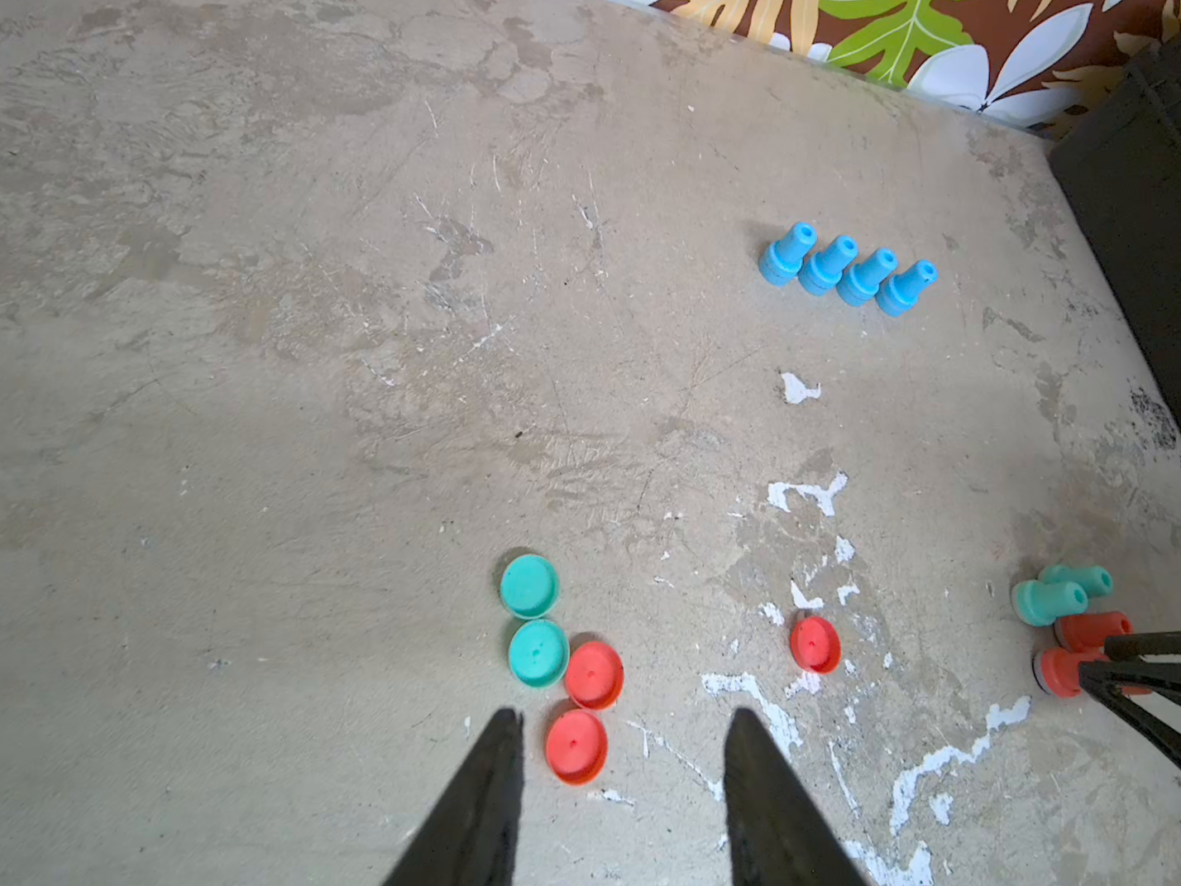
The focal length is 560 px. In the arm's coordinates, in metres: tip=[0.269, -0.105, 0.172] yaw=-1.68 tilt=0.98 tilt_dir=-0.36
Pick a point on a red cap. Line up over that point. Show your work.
Red cap: pixel (578, 740)
Where the gripper would land: (494, 733)
Gap right in the image ≈ 0.035 m
Gap up in the image ≈ -0.002 m
Image right, in the arm's axes = (cos(yaw), sin(yaw)) = (cos(-1.68), sin(-1.68)) = (-0.109, -0.994)
Image up, in the arm's axes = (-sin(yaw), cos(yaw)) = (0.994, -0.109)
Move = gap right * image right + gap up * image up = 0.035 * (-0.109, -0.994) + (-0.002) * (0.994, -0.109) = (-0.006, -0.035) m
Target = tip + move = (0.269, -0.105) + (-0.006, -0.035) = (0.263, -0.140) m
Distance to move = sqrt((-0.006)^2 + (-0.035)^2) = 0.036 m
Lined up to begin with (within 0.02 m)? 0.036 >= 0.02, so no
